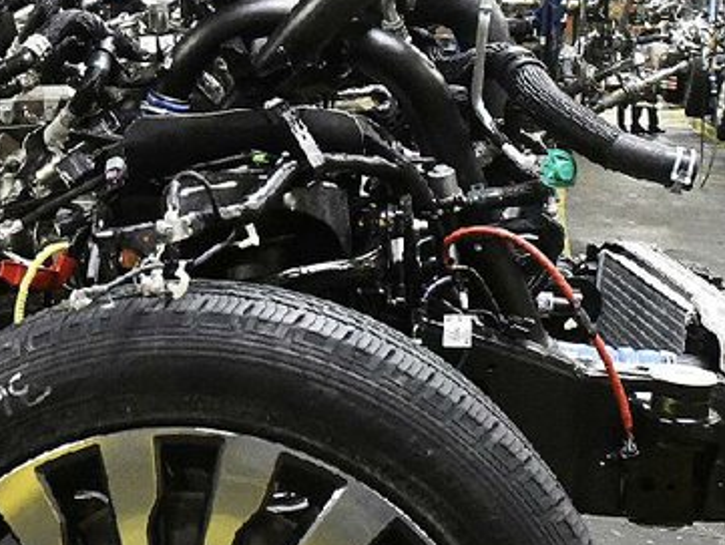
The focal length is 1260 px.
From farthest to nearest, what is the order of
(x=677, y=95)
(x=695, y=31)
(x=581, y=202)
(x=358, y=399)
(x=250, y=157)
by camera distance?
(x=677, y=95), (x=695, y=31), (x=581, y=202), (x=250, y=157), (x=358, y=399)

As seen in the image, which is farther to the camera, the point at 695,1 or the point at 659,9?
the point at 695,1

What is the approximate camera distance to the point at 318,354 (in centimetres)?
153

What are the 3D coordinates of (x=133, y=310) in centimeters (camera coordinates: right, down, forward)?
(-29, 5, 157)

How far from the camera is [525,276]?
2193 millimetres

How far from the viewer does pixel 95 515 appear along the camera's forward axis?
5.46 feet

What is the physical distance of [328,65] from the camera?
2.15 meters

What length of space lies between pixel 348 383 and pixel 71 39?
90 centimetres

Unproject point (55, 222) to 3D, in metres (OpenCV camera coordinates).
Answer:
(-0.50, -0.08, 2.01)

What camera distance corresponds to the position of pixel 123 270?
1.76 m

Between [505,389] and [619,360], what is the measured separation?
0.75 feet

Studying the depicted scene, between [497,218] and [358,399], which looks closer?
[358,399]

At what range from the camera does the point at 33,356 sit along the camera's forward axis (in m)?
1.54

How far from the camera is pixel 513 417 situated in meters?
1.98

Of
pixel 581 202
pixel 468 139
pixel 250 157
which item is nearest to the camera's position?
pixel 250 157

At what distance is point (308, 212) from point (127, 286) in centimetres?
32

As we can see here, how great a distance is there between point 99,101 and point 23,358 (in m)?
0.68

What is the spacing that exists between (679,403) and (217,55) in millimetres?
947

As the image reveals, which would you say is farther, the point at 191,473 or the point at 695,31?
the point at 695,31

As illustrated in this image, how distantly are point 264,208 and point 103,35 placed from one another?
1.82ft

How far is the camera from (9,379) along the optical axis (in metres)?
1.53

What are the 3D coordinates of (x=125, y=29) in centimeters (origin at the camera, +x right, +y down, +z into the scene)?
(-43, -44, 225)

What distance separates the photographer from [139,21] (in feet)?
7.66
